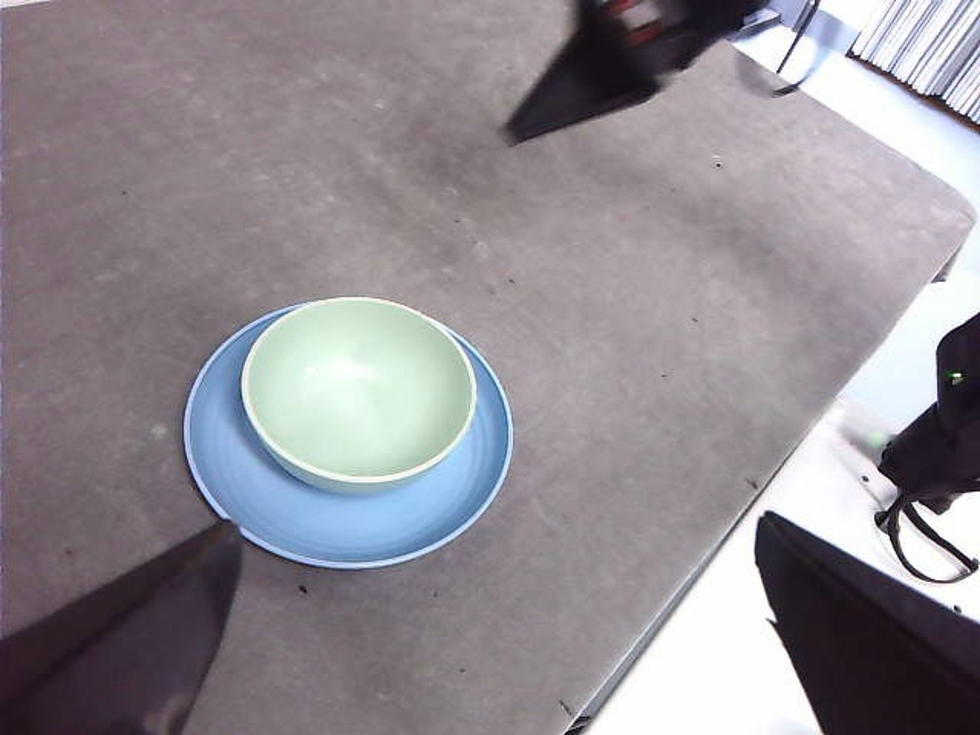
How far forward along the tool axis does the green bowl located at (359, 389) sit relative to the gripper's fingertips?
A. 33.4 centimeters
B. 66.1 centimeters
A. 33.4 centimeters
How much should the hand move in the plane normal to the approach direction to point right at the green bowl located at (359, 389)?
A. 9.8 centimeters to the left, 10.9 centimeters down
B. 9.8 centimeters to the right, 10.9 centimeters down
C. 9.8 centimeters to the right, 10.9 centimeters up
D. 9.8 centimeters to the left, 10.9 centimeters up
A. 9.8 centimeters to the left, 10.9 centimeters down
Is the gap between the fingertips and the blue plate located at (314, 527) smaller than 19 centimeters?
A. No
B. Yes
A. No
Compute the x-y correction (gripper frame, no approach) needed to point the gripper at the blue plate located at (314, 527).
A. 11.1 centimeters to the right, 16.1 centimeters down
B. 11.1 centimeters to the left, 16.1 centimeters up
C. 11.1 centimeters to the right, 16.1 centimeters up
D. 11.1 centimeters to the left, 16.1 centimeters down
D. 11.1 centimeters to the left, 16.1 centimeters down
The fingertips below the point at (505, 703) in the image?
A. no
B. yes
A. no
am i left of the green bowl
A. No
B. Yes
A. No
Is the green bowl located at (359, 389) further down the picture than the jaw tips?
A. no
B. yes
A. no
